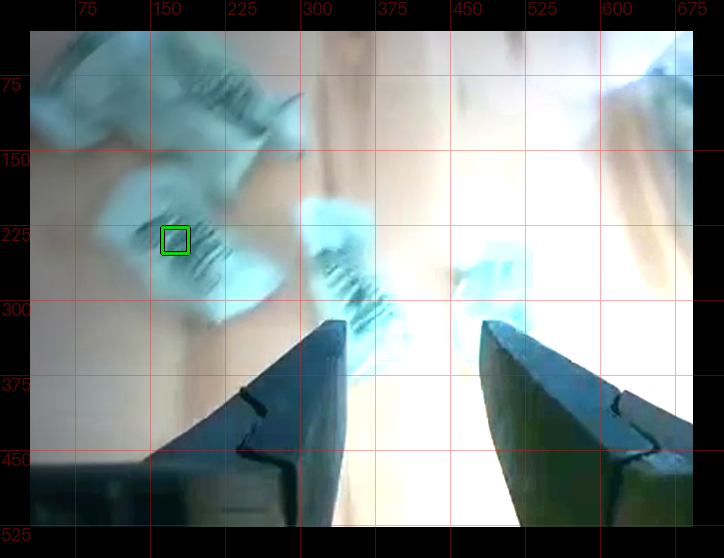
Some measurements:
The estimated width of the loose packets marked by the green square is 26 mm.
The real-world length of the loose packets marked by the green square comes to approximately 52 mm.
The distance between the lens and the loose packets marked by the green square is 162 mm.
